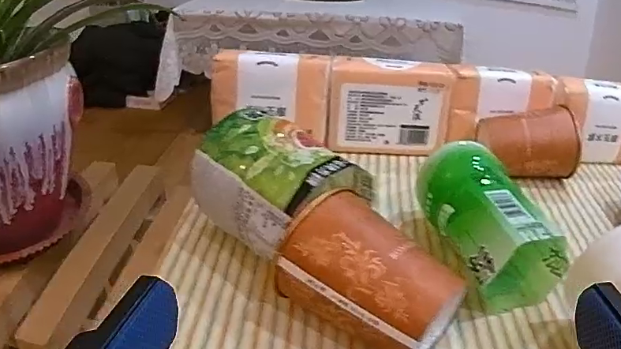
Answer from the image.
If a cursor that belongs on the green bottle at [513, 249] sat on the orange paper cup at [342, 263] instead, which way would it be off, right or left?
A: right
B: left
B
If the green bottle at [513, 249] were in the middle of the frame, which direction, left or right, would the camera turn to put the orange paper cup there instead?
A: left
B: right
A
